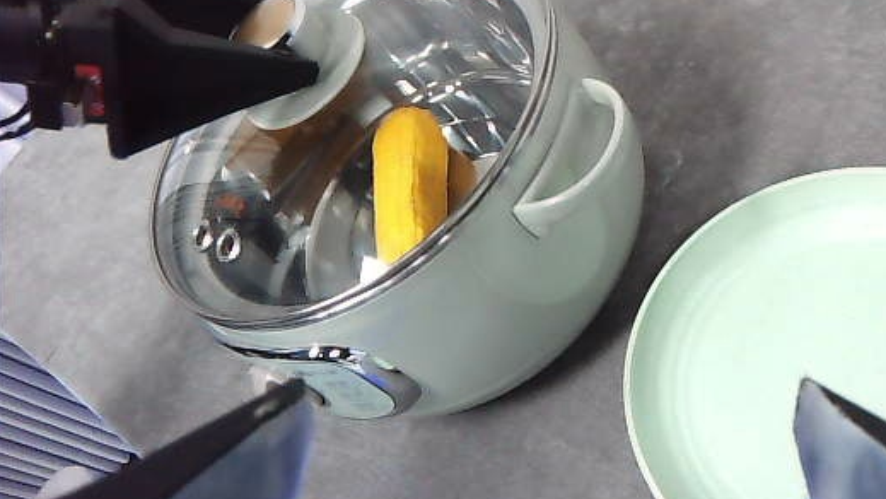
(1) Say whether the arm needs to shift left or right to align with the plate at pixel (866, 373).
Solution: Right
(2) Should the hand be moved left or right to match up with the corn at pixel (408, 180)?
Solution: Left
(3) How much farther forward along the tool axis is the corn at pixel (408, 180) than the fingertips? (Unit: centimeters)
Solution: 29 centimeters
(4) How far must the jaws travel forward to reach the level of the plate at pixel (866, 373)? (Unit: centimeters)
Solution: 19 centimeters
